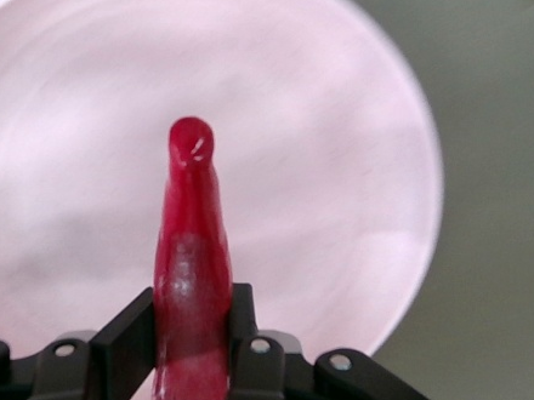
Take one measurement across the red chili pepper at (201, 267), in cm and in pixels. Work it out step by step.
True size ≈ 2.2 cm
Opposite edges: (154, 267), (230, 267)
Size in pixels = 230 - 154 = 76 px
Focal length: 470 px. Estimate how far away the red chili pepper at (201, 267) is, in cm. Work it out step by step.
Distance from the camera = focal length * true size / size in pixels = 470 * 2.2 / 76 = 13.6 cm
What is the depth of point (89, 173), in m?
0.185
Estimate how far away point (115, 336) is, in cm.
12.2
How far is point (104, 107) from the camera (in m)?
0.178
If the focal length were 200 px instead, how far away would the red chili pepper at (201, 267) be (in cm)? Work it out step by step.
Distance from the camera = focal length * true size / size in pixels = 200 * 2.2 / 76 = 5.8 cm
